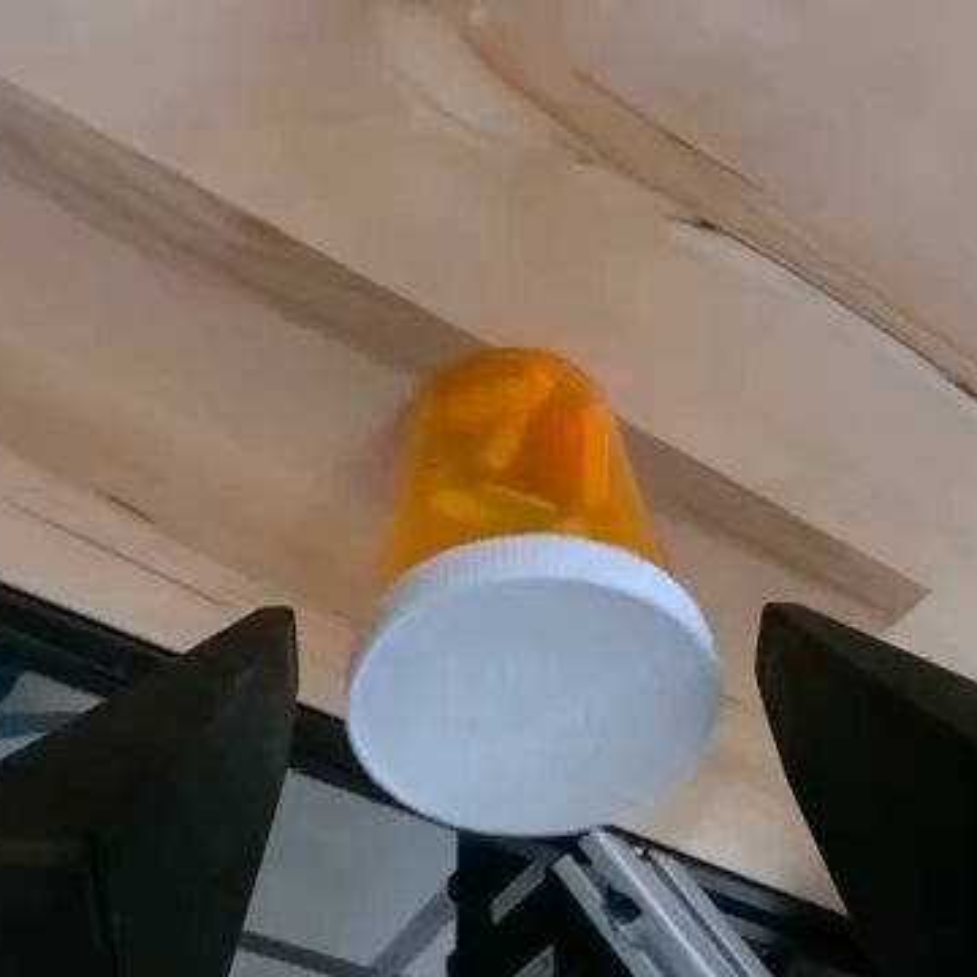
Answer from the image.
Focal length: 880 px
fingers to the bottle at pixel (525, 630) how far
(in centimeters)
0.6 cm.
